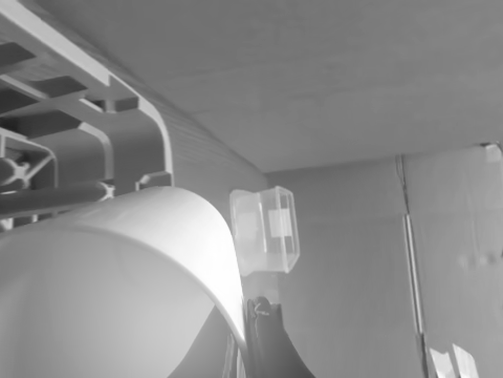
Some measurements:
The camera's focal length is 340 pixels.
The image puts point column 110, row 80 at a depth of 17.6 centimeters.
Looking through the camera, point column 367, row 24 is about 33.2 centimeters away.
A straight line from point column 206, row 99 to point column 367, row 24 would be 24.1 centimeters long.
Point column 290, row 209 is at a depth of 101.0 centimeters.
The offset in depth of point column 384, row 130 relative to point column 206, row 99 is 28.9 centimeters.
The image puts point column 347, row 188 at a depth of 120.3 centimeters.
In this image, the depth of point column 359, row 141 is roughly 86.2 centimeters.
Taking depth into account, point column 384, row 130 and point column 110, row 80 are 71.6 centimeters apart.
